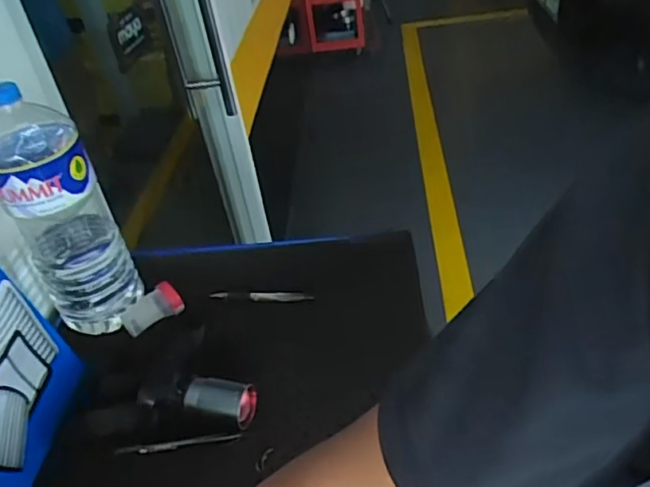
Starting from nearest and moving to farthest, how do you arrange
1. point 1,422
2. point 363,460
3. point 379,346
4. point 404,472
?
1. point 404,472
2. point 363,460
3. point 1,422
4. point 379,346

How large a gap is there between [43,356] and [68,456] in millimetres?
114

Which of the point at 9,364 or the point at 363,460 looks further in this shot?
the point at 9,364

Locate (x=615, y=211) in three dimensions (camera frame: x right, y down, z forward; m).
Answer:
(0.104, -0.012, 0.213)

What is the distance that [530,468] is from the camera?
0.805 ft

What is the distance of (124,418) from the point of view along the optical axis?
1.946 ft

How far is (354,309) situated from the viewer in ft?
2.38

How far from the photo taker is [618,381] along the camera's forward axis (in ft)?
0.72

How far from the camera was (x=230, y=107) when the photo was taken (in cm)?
192.9

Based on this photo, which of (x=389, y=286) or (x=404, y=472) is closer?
(x=404, y=472)

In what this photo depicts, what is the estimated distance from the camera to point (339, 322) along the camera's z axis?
27.99 inches

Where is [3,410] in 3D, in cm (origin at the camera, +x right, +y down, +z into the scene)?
(-30.4, 15.8, 56.3)

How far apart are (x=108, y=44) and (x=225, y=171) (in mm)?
651

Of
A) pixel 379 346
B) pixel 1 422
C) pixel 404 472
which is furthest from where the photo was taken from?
pixel 379 346

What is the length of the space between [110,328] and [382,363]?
0.34 meters

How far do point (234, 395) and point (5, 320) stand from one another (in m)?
0.23

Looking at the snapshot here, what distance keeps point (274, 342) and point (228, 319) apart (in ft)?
0.22

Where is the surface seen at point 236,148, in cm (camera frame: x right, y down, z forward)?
(-31.9, -34.2, 213.9)

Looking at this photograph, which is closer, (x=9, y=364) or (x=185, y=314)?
(x=9, y=364)

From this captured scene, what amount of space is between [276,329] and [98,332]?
0.22 metres

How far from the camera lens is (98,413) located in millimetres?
591

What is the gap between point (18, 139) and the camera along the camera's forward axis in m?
0.60

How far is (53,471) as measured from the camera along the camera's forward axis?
1.867ft
